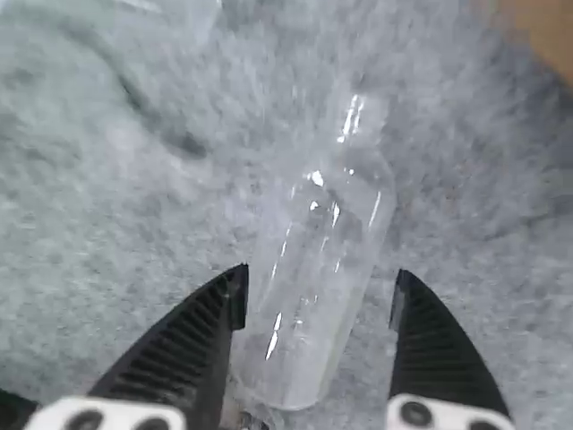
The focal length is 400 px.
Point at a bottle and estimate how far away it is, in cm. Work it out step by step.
Position in the image: (323, 230)
Opposite edges: (260, 232), (372, 268)
Size in the image = √((372 - 260)² + (268 - 232)²) = 118 px
Real size ≈ 5.0 cm
Depth = focal length · real size / size in the image = 400 · 5.0 / 118 = 16.9 cm
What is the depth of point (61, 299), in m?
0.179
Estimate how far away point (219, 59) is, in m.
0.139
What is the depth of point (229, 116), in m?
0.146
